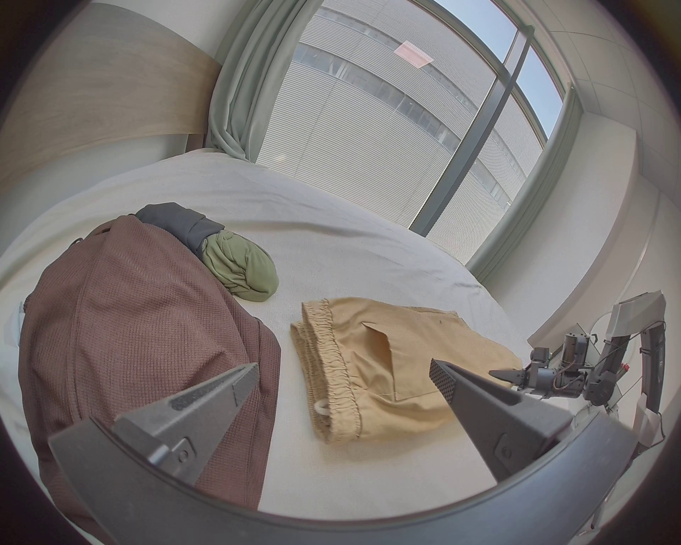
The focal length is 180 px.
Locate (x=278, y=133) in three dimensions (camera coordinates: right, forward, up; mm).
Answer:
(-365, 884, 814)

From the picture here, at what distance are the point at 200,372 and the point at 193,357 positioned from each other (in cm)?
1.4

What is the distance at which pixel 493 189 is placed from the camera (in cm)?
121.8

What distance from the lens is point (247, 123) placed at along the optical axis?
2.383ft

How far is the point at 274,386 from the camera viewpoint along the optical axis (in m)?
0.165

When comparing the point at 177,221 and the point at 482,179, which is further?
the point at 482,179

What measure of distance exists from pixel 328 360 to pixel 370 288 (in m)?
0.251

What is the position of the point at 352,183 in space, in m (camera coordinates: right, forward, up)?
(0.082, 1.166, 0.602)

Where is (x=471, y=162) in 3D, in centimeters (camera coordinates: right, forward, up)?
(97.1, 104.9, 81.6)

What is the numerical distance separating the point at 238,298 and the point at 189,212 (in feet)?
0.543

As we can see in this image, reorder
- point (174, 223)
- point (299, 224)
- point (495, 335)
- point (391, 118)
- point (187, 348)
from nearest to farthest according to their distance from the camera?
point (187, 348)
point (174, 223)
point (299, 224)
point (495, 335)
point (391, 118)

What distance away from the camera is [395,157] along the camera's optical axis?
109.9 cm

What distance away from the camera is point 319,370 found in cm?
16.7

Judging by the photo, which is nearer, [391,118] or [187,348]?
[187,348]

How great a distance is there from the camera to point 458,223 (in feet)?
4.554

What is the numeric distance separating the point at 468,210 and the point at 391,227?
0.858m

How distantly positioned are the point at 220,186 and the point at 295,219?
0.860ft

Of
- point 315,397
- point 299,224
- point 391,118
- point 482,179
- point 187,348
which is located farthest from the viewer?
point 482,179

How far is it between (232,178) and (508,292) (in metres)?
2.332

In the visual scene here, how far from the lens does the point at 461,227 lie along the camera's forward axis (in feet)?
4.648

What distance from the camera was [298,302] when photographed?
279mm

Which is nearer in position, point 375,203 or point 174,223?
point 174,223

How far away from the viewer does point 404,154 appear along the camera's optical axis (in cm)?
109.2
